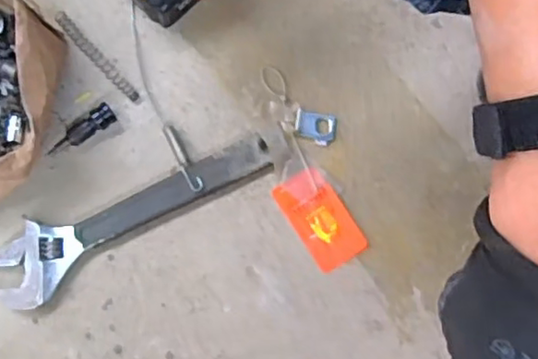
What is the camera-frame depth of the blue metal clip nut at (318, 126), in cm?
57.5
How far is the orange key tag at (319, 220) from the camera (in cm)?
56.9
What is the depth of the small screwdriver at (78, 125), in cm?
58.2
